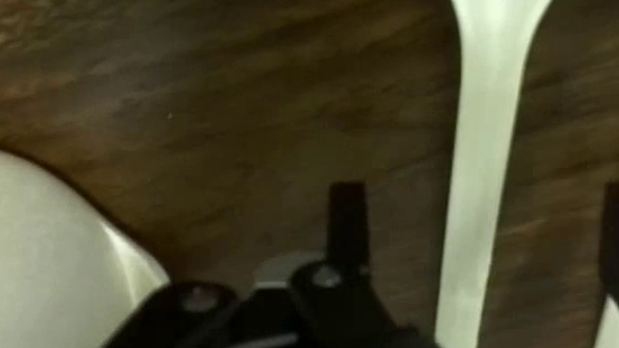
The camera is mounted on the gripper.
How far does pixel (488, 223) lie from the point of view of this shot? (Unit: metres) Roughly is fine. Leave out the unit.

0.18

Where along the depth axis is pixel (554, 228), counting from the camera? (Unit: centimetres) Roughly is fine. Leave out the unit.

19

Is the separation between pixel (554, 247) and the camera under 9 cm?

no

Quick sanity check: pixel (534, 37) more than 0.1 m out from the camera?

yes

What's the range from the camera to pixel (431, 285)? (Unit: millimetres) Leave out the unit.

203

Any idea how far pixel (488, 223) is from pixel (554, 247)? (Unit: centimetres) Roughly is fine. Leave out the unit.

2

